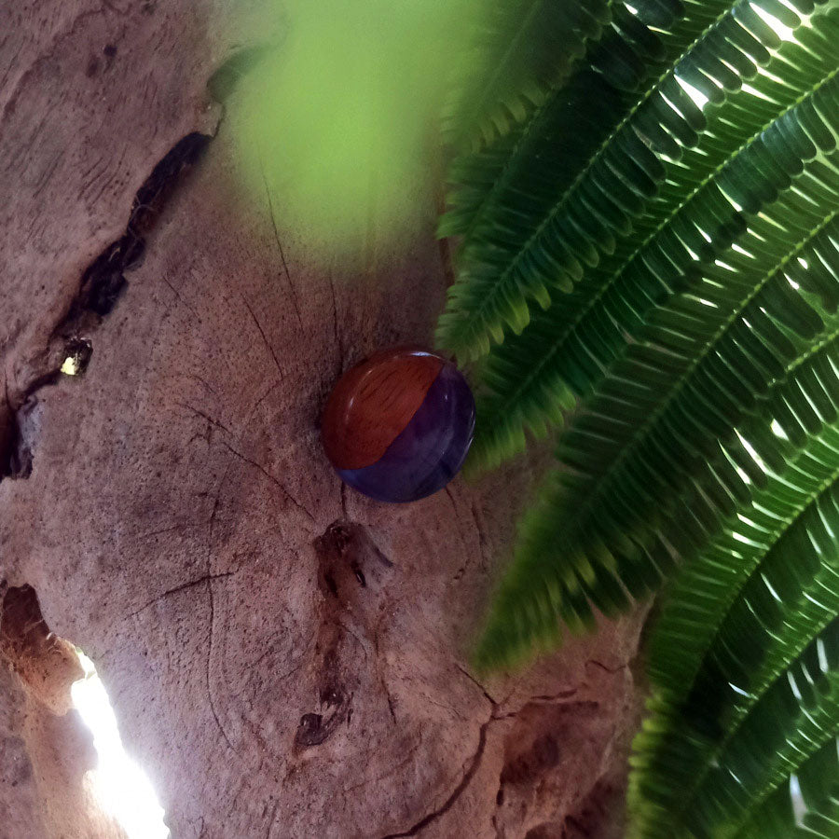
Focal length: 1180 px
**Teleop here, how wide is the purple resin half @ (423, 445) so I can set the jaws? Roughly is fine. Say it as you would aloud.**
One centimetre.

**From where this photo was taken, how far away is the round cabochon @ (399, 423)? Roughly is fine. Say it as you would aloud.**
Nineteen centimetres.

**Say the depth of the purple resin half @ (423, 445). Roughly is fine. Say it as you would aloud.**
Nineteen centimetres.

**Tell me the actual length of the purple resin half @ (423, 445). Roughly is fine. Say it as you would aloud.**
Two centimetres.

